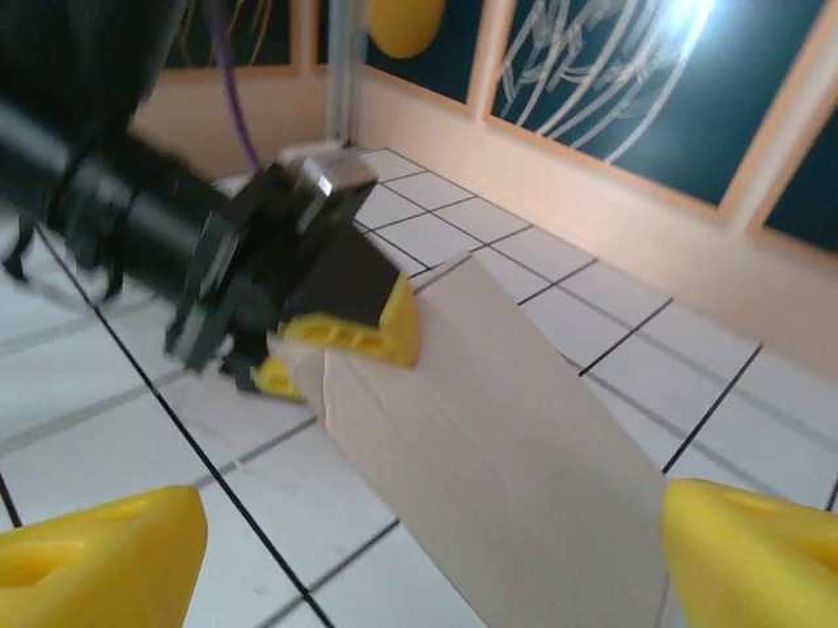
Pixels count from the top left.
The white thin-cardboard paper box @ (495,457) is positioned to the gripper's right.
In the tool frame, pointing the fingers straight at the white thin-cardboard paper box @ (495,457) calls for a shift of 1.2 in to the right and 3.3 in down.
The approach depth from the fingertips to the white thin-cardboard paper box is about 4.3 in.
